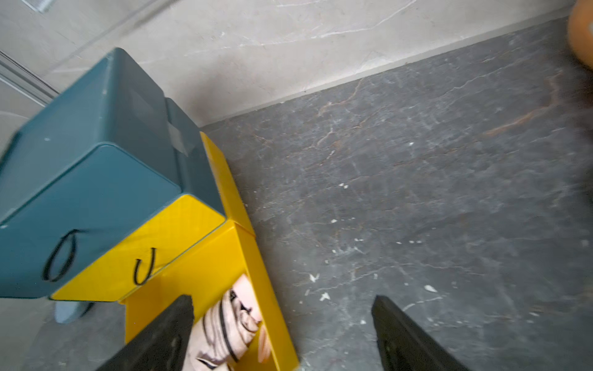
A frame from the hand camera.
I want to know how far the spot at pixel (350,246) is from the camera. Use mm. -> about 266 millimetres
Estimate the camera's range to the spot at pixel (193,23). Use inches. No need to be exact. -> about 15 inches
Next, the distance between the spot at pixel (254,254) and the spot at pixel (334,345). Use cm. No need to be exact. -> about 13 centimetres
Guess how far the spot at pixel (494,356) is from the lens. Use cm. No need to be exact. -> about 18 centimetres
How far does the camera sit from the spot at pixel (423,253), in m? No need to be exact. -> about 0.23 metres
